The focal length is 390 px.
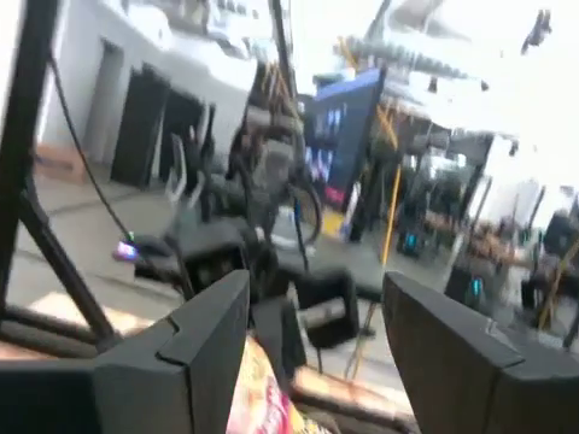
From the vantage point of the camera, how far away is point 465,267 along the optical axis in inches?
150.69

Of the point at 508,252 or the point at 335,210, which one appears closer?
the point at 335,210

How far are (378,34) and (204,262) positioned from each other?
372.4cm

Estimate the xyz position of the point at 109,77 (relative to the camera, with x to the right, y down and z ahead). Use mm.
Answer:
(-1922, -1485, 4134)

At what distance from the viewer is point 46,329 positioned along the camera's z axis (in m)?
0.603

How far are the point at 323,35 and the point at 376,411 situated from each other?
136.01 inches

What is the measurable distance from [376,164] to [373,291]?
1.562 feet

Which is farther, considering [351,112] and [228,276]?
[351,112]

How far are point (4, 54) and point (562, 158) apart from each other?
220.37 inches

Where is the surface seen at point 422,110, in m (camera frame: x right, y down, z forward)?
(1.369, -1.098, 4.039)

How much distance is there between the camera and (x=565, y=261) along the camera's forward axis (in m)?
3.254

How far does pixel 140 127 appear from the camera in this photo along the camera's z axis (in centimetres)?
415.8

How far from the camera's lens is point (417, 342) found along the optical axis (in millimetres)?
83

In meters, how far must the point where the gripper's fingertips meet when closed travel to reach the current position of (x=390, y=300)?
0.020

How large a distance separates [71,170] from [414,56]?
11.673 feet

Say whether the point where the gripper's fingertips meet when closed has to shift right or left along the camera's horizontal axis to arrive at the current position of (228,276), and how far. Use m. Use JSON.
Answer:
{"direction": "left", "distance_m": 0.025}

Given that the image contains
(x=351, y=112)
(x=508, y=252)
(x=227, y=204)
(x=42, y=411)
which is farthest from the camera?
(x=508, y=252)

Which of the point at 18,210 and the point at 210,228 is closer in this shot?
the point at 210,228

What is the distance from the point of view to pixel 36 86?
1.642 feet

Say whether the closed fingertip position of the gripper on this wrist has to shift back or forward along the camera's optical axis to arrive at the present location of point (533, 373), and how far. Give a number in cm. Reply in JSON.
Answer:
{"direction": "back", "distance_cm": 5.3}

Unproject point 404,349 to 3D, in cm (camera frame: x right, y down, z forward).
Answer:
(2.6, 3.0, 9.0)

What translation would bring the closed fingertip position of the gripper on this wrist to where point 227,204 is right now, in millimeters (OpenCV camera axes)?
(-68, -31, 261)

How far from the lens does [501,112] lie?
3.965 m

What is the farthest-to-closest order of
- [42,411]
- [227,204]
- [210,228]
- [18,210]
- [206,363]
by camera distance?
[18,210]
[227,204]
[210,228]
[206,363]
[42,411]

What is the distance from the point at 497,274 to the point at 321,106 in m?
3.201

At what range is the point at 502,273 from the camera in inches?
144.52

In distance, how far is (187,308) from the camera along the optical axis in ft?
0.260
